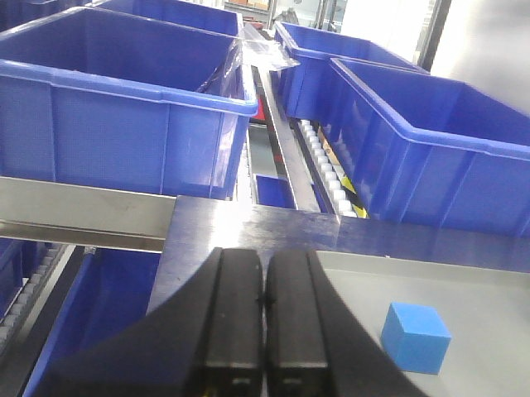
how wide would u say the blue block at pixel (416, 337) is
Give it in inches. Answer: Width-wise, the blue block at pixel (416, 337) comes in at 1.9 inches.
